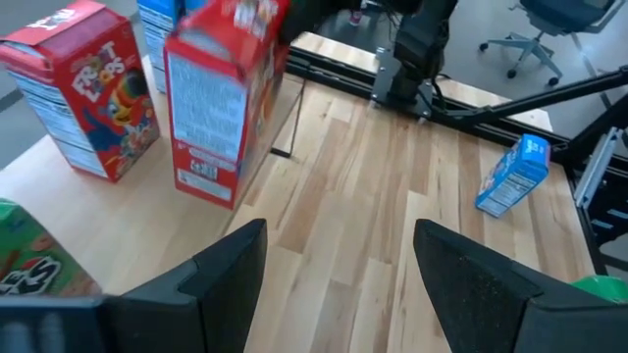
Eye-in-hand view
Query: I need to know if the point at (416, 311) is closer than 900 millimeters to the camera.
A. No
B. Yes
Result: B
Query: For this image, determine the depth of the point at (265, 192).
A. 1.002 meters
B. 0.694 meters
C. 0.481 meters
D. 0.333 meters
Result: C
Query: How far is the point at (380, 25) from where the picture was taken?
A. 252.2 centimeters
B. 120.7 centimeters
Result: A
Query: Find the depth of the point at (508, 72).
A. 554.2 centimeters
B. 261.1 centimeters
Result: B
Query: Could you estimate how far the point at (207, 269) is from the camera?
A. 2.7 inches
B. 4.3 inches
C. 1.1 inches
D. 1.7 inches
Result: A
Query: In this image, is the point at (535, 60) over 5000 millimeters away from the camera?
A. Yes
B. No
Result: B
